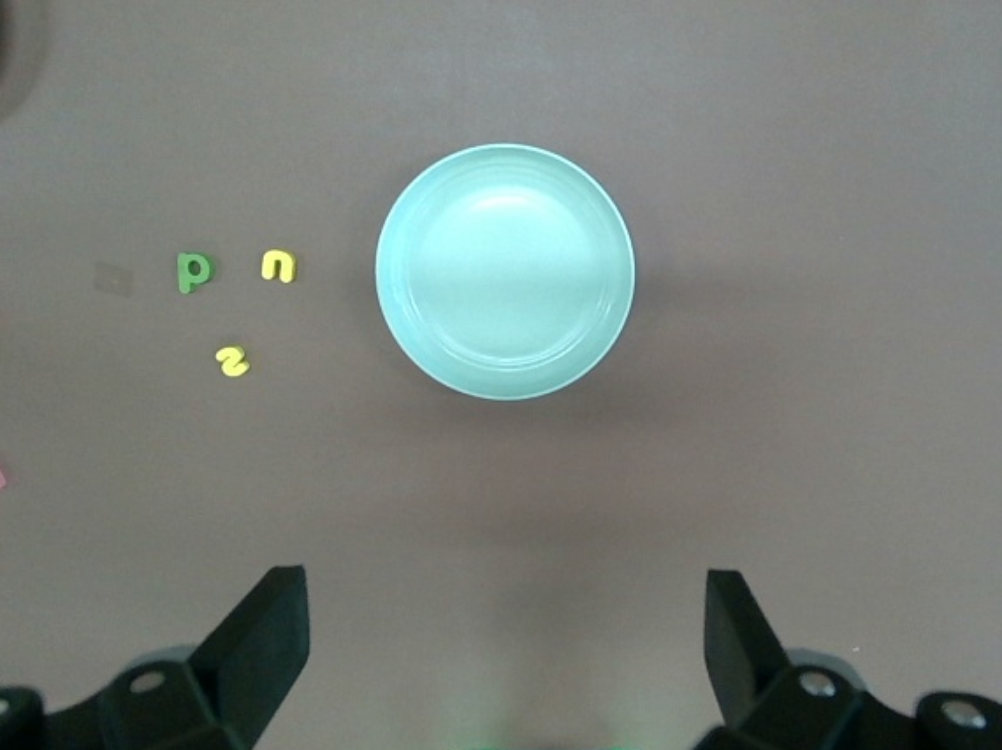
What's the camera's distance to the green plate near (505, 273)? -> Relative to the camera, the green plate near (505, 273) sits at a depth of 54.2 cm.
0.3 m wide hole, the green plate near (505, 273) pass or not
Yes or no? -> yes
